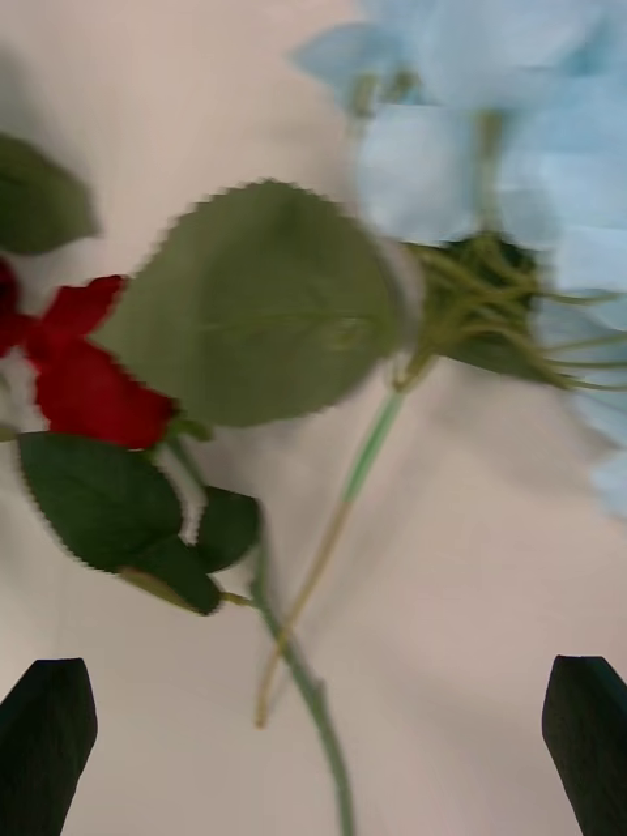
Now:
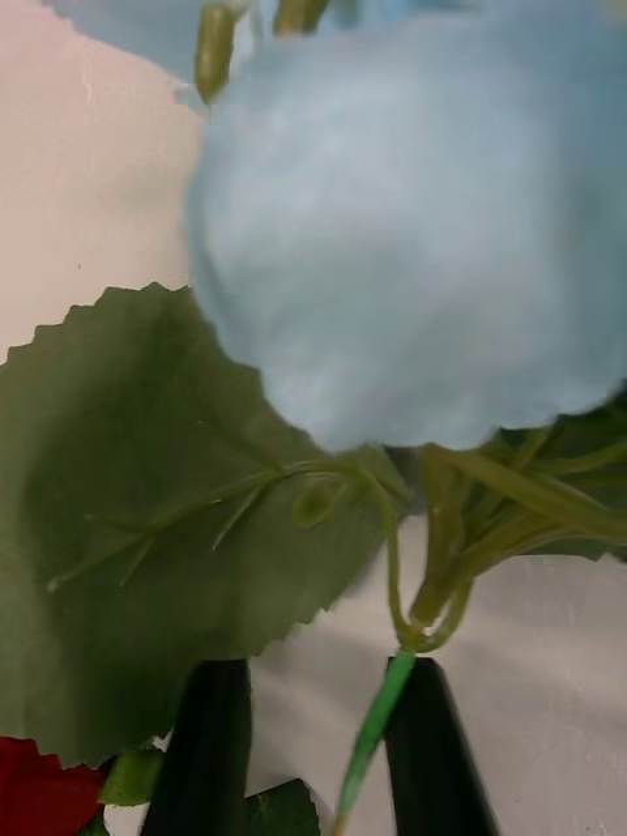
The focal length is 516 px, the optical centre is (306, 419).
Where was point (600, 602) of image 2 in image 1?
[456, 407]
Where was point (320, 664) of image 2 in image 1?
[294, 421]
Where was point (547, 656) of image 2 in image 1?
[421, 434]
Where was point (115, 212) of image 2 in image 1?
[265, 115]
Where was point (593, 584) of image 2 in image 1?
[455, 395]
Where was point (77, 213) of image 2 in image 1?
[242, 109]
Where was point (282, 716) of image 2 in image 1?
[260, 453]
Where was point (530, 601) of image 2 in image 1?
[421, 400]
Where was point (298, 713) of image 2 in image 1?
[270, 452]
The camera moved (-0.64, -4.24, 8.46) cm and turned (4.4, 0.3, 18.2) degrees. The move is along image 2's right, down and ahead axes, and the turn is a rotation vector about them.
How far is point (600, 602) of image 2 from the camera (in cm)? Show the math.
Same point in image 1: (456, 407)
Lens distortion: small
With the camera's turn undone = (456, 407) rotated by (-4.4, -0.3, -18.2) degrees = (448, 400)
Parallax in y = 400 - 602 = -202 px
Pixels from centre = 400 - 419 = -19 px
Depth = (focal length · move down - pixels from centre · move ahead) / parallax = (516 · (-4.24) - (-19) · 8.46) / (-202) = (-2187.84 - (-160.74)) / (-202) = -2027.1 / (-202) = 10.0 cm
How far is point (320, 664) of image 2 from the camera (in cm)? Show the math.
Same point in image 1: (294, 421)
Lens distortion: small
With the camera's turn undone = (294, 421) rotated by (-4.4, -0.3, -18.2) degrees = (299, 464)
Parallax in y = 464 - 664 = -200 px
Pixels from centre = 464 - 419 = 45 px
Depth = (focal length · move down - pixels from centre · move ahead) / parallax = (516 · (-4.24) - 45 · 8.46) / (-200) = (-2187.84 - 380.7) / (-200) = -2568.54 / (-200) = 12.8 cm
